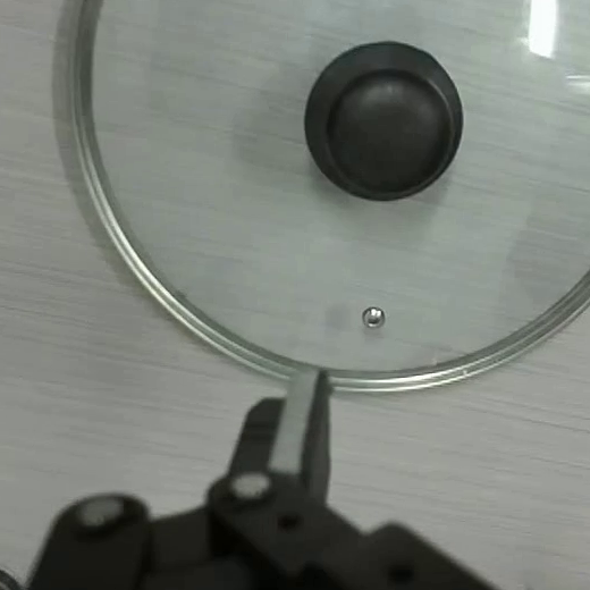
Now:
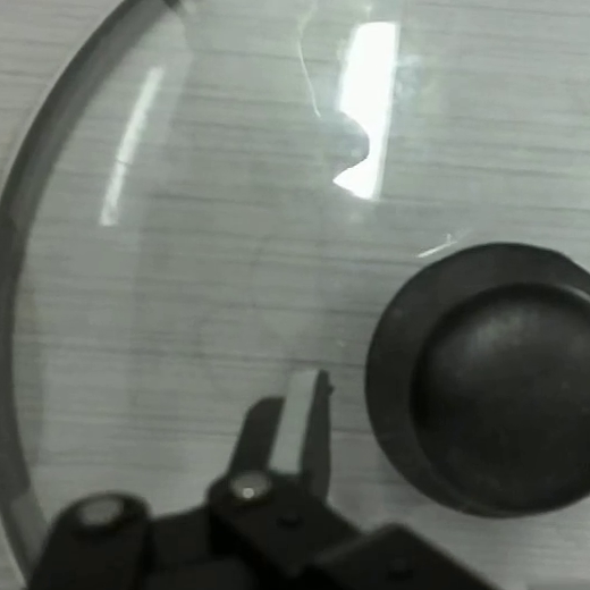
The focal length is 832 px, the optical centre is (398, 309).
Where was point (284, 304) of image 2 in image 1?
[262, 54]
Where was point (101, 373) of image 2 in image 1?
[142, 79]
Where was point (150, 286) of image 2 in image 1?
[178, 28]
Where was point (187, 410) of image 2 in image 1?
[194, 111]
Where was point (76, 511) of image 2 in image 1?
on the gripper
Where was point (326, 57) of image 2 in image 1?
out of view
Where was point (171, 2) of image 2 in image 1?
out of view
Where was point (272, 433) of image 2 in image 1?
on the gripper
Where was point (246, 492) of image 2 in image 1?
on the gripper
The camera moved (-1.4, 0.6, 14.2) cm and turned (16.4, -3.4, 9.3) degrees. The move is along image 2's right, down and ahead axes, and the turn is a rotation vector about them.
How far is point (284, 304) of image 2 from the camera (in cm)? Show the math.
Match in image 1: (262, 54)
Lens distortion: small
Without the rotation = (262, 54) rotated by (-16.4, 3.4, -9.3) degrees = (298, 320)
Parallax in y = 320 - 304 = 16 px
Pixels from centre = 320 - 309 = 11 px
Depth = (focal length * move down - pixels from centre * move ahead) / parallax = (832 * 0.6 - 11 * 14.2) / 16 = (499.2 - 156.2) / 16 = 343 / 16 = 21.4 cm
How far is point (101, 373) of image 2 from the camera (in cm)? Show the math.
Match in image 1: (142, 79)
Lens distortion: small
Without the rotation = (142, 79) rotated by (-16.4, 3.4, -9.3) degrees = (189, 362)
Parallax in x = 189 - 101 = 88 px
Pixels from centre = 189 - 398 = -209 px
Depth = (focal length * move right - pixels from centre * move ahead) / parallax = (832 * (-1.4) - (-209) * 14.2) / 88 = (-1164.8 - (-2967.8)) / 88 = 1803 / 88 = 20.5 cm
